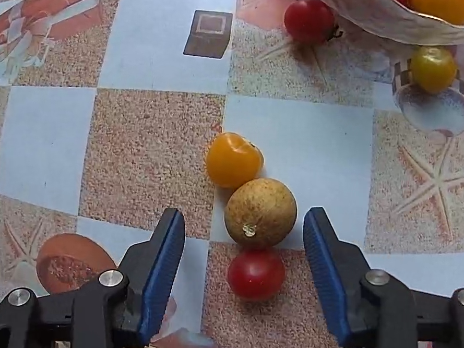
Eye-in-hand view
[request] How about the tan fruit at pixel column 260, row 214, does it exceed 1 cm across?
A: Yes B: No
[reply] A
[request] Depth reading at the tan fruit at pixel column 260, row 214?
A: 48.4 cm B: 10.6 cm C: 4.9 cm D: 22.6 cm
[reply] B
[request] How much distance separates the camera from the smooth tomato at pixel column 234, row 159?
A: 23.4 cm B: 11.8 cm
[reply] B
